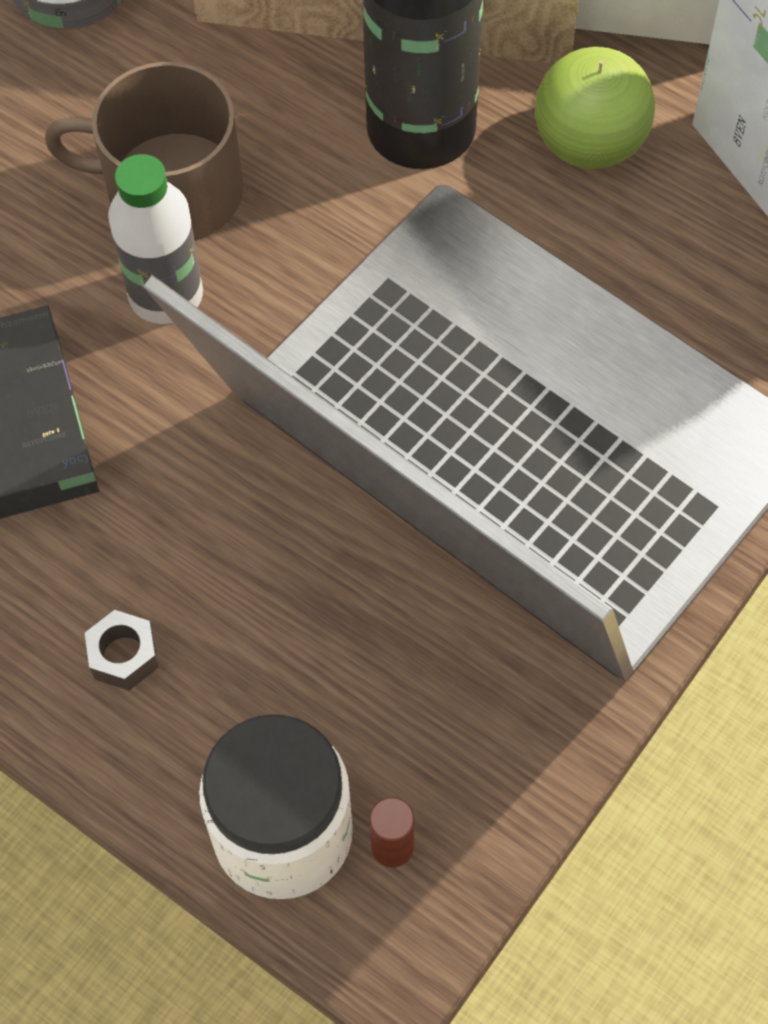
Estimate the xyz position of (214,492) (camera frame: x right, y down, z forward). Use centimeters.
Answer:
(-10.6, -1.2, 116.2)

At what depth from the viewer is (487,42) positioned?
1299 millimetres

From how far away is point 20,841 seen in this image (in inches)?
69.23

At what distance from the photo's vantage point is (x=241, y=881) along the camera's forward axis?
3.382 feet

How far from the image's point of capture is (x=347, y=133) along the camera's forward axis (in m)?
1.283

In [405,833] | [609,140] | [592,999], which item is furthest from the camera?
[592,999]

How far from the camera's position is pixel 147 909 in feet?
5.670

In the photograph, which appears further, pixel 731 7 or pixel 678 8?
pixel 678 8

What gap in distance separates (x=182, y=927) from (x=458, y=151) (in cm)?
81.2

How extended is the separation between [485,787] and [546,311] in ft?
1.048

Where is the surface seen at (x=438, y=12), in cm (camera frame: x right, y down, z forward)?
(3.3, -30.3, 113.0)

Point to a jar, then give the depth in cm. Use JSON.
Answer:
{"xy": [277, 806], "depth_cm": 97.0}

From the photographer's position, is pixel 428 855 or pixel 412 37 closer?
pixel 428 855

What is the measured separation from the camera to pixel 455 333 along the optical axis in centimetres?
119.6

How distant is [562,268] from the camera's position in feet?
3.996

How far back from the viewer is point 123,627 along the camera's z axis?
1104 millimetres

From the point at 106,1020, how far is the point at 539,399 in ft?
2.673

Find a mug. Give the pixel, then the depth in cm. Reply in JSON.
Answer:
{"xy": [166, 130], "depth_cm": 127.5}

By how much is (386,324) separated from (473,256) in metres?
0.078
